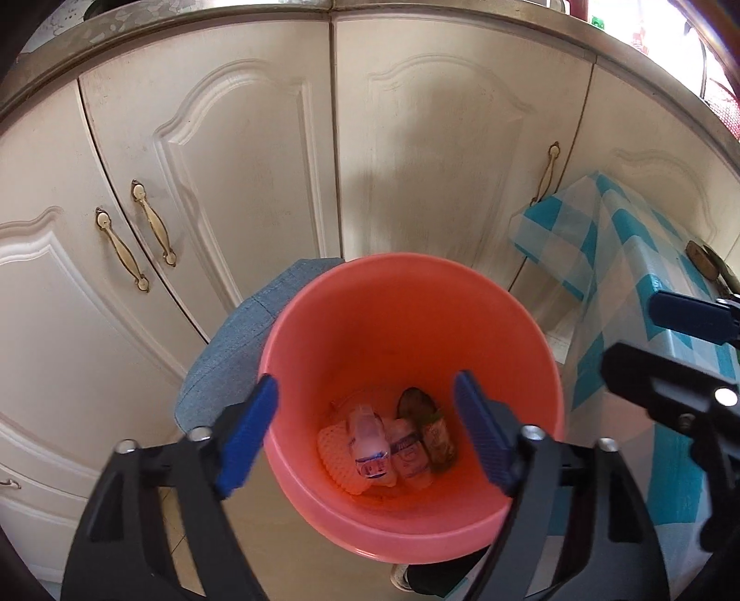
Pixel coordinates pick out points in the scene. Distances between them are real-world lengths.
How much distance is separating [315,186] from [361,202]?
0.114 meters

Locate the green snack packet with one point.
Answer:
[435,434]

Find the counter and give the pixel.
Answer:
(648,259)

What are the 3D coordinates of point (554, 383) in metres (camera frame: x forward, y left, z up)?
(0.162, -0.133, -0.057)

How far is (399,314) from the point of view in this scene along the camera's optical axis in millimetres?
274

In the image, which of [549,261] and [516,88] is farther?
[549,261]

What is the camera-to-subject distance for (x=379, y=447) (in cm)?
30.1

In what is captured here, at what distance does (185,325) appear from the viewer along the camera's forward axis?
375 millimetres

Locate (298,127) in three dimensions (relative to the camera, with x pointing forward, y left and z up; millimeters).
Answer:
(406, 114, 297)

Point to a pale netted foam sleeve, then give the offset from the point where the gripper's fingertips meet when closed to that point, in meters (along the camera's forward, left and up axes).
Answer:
(336,450), offset (0.172, 0.035, -0.141)

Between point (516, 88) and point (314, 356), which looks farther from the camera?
point (516, 88)

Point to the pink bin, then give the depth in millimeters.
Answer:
(407,296), 257 millimeters

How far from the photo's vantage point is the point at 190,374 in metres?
0.204

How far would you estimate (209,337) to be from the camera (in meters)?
0.434

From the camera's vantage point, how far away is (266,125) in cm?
34.8

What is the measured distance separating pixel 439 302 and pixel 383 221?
392mm

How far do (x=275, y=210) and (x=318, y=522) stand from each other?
0.462m

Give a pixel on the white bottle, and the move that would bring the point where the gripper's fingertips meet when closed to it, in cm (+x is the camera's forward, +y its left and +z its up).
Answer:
(370, 446), offset (17.2, -0.6, -13.4)

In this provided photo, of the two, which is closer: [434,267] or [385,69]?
[434,267]

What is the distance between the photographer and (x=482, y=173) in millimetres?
411

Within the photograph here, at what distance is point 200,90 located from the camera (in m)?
0.225

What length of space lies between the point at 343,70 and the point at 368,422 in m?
0.563

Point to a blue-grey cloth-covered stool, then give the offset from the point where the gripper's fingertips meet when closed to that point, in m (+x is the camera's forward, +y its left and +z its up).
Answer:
(231, 351), offset (0.086, 0.112, -0.006)
